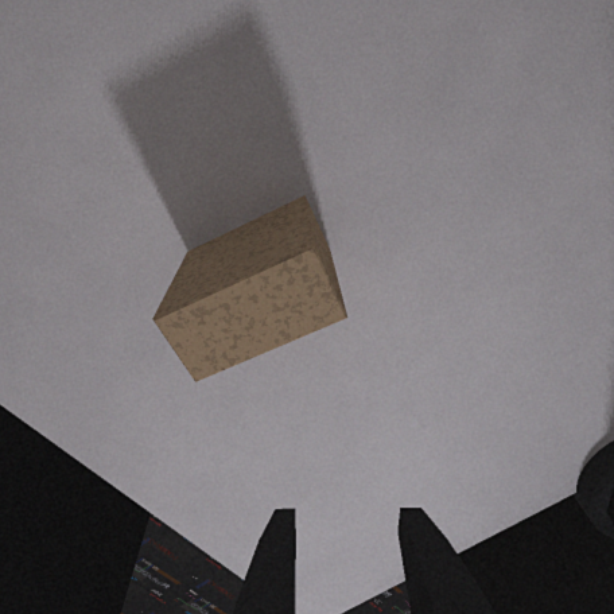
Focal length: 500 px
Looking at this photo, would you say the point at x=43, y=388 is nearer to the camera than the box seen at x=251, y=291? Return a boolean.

False

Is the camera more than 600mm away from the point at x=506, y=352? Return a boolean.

False

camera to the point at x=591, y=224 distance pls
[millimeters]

About 269mm.

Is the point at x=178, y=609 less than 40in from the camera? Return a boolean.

False

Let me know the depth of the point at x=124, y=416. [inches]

About 12in.

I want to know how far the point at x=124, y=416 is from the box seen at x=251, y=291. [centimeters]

About 17cm.

